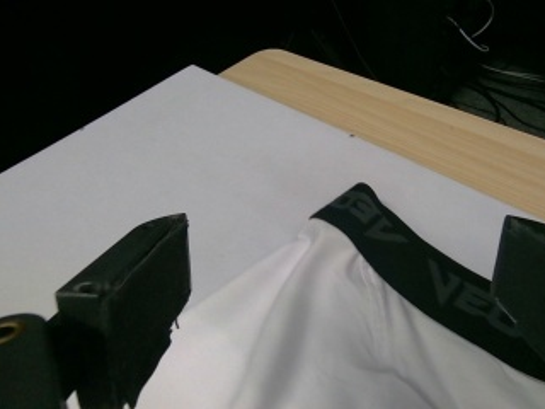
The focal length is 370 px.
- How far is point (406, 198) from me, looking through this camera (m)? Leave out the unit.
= 0.218
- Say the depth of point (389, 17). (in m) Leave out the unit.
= 1.084
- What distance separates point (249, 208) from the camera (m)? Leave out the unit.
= 0.236
